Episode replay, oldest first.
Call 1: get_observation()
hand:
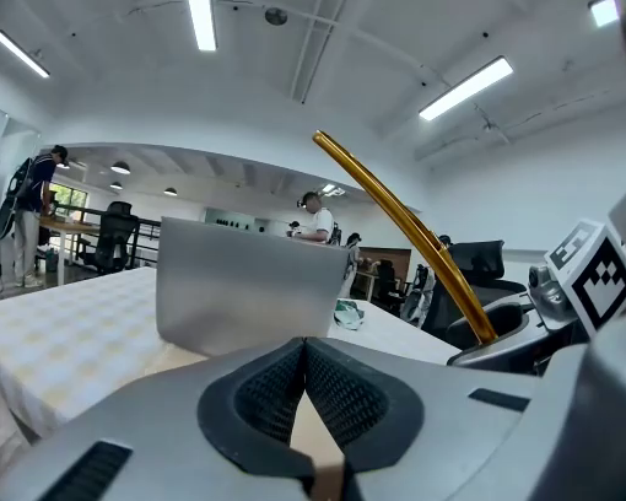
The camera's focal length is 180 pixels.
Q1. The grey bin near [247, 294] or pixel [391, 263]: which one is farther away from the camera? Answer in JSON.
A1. {"result": "pixel [391, 263]"}

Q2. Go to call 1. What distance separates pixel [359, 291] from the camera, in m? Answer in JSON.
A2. {"result_m": 5.12}

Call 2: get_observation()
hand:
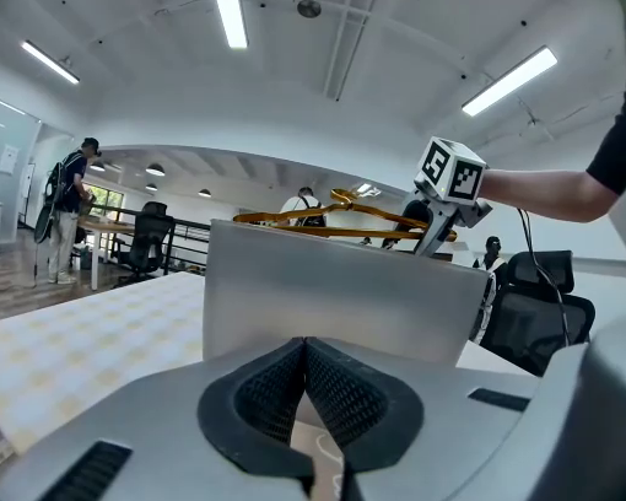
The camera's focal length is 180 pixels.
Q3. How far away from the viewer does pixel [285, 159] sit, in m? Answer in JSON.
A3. {"result_m": 2.82}

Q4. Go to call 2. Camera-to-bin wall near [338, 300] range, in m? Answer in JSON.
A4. {"result_m": 0.18}

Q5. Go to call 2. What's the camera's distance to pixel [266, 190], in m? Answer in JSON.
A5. {"result_m": 5.03}

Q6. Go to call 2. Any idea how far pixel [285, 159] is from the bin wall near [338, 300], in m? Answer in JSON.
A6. {"result_m": 3.09}

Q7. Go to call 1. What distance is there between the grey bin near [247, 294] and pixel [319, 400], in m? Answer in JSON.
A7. {"result_m": 0.23}

